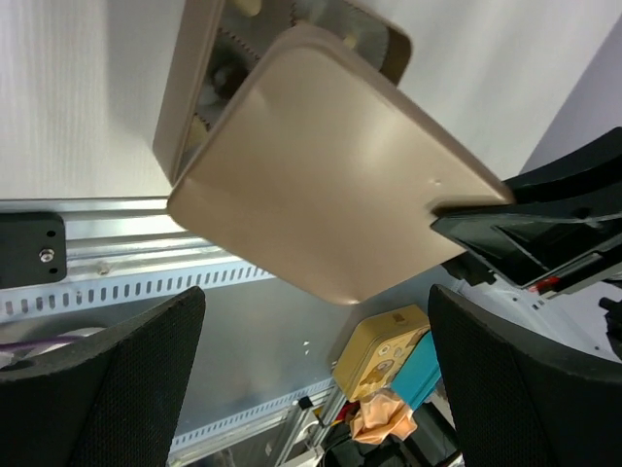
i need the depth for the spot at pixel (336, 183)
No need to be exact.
23 centimeters
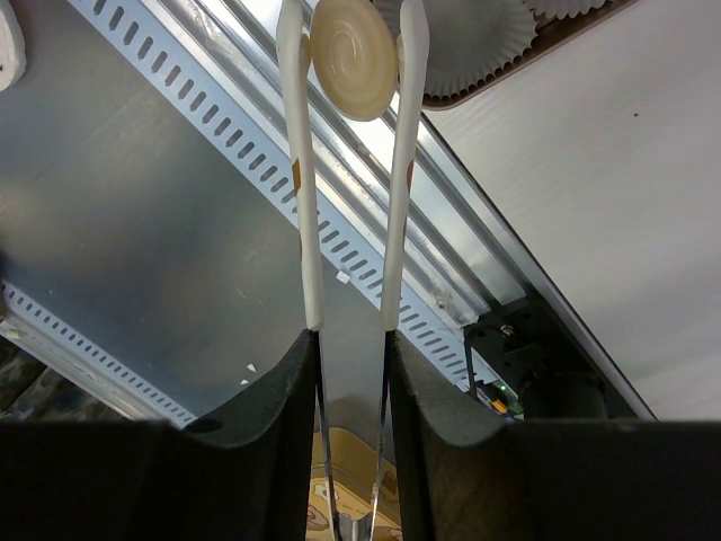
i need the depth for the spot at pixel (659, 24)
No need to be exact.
21 centimeters
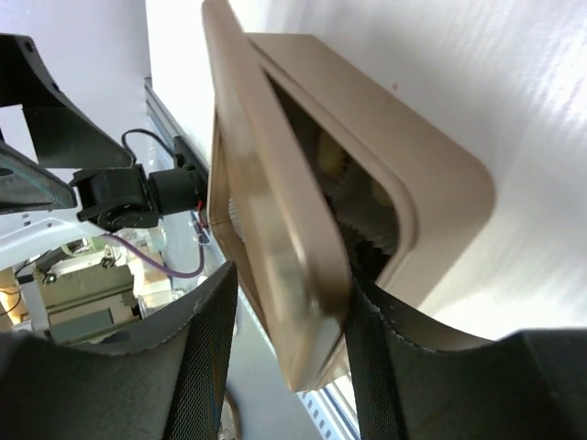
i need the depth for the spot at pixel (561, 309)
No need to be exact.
15 centimeters
